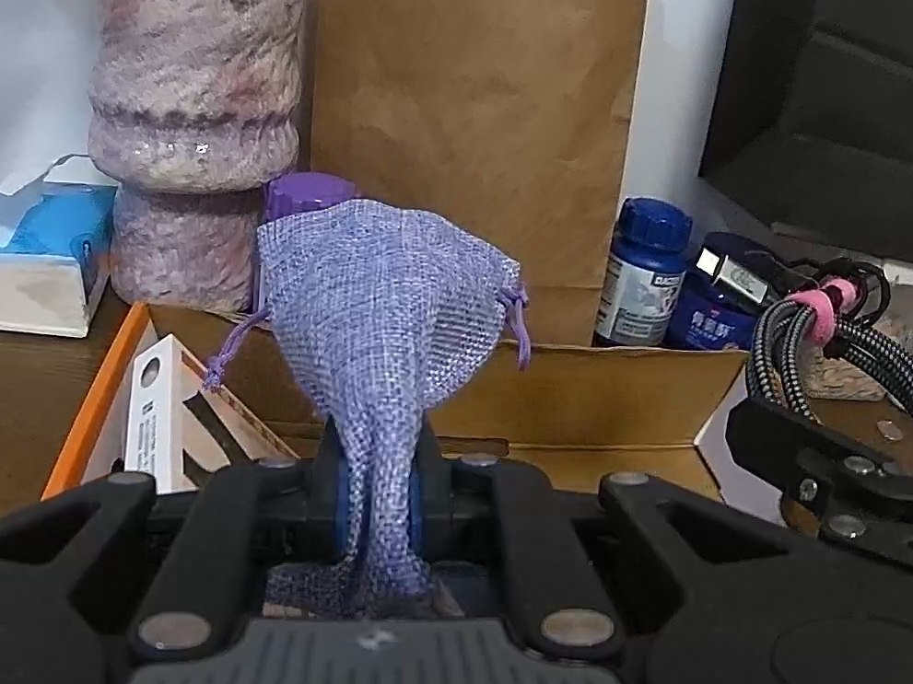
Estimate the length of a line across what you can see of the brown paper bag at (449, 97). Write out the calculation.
Actual span ~ 19.7 cm
Endpoints: (314, 79), (627, 121)
Span in the image = sqrt((627 - 314)**2 + (121 - 79)**2) = 316 px
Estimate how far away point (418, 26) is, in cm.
38.8
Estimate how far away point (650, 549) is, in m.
0.073
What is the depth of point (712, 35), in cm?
43.4
